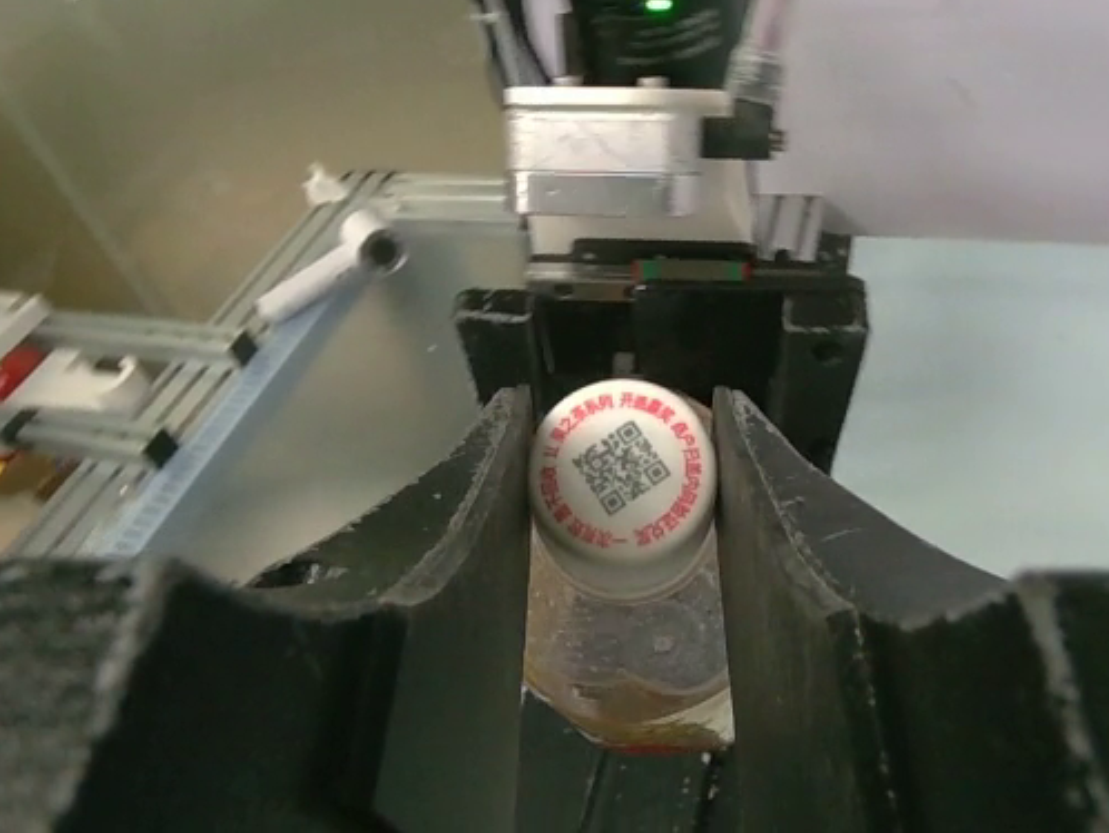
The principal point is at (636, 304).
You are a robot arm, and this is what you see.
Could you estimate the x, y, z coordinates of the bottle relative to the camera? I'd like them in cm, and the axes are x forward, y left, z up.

(12.8, 0.2, -4.3)

